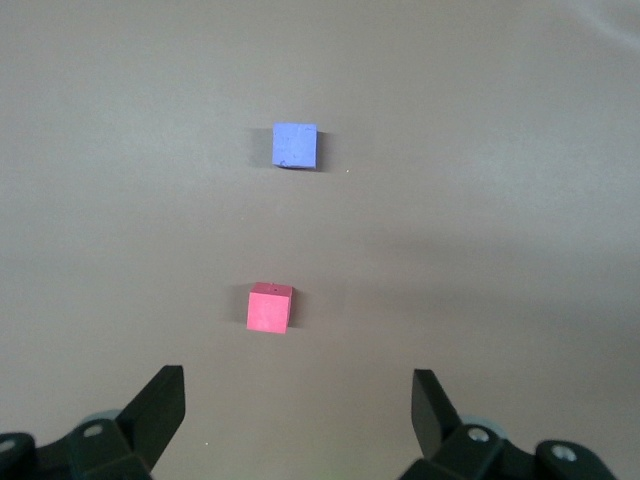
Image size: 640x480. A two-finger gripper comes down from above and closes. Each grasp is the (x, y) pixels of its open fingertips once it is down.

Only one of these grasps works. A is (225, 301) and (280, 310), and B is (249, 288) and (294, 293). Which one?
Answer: B

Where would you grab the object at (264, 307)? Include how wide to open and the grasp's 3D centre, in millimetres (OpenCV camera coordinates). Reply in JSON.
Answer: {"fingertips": [[245, 303], [295, 309]], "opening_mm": 81, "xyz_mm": [-83, 98, 616]}

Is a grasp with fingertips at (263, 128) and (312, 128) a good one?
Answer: No

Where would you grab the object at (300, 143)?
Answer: [[269, 146], [322, 148]]

